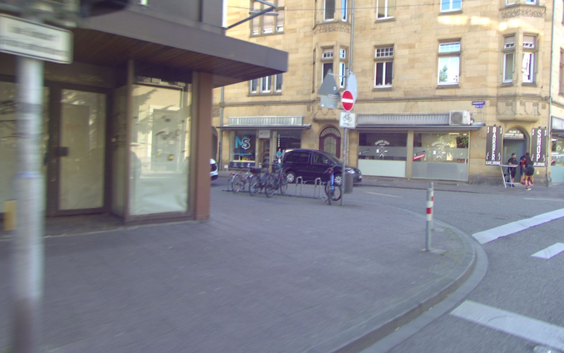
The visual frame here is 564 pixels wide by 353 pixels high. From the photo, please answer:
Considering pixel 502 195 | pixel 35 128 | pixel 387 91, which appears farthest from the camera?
pixel 387 91

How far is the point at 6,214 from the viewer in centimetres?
645

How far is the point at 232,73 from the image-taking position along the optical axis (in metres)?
7.65

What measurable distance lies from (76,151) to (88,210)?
1.05 m

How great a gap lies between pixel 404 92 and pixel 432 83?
5.15ft

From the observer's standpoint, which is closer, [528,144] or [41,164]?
[41,164]

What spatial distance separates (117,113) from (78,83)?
0.80m

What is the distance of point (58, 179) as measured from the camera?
6.87m

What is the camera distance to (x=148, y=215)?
22.7 feet

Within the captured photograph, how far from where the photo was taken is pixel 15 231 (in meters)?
5.88

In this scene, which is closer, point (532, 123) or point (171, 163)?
point (171, 163)

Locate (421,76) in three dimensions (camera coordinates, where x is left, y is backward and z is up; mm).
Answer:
(-7860, -21088, 5383)

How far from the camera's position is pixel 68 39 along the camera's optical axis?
2.73m

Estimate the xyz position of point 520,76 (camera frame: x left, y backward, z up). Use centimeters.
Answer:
(-1214, -1889, 487)

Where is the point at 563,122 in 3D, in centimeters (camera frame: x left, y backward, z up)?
(-1603, -2116, 292)

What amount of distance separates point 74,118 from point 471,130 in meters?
19.1

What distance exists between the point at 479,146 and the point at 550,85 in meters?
5.04

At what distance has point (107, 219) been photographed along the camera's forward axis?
694cm

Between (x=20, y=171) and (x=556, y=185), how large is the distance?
2242 centimetres

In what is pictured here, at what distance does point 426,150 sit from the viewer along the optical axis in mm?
21243

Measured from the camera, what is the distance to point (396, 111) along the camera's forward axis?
21817mm

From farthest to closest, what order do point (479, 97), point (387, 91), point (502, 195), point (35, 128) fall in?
point (387, 91) > point (479, 97) > point (502, 195) > point (35, 128)
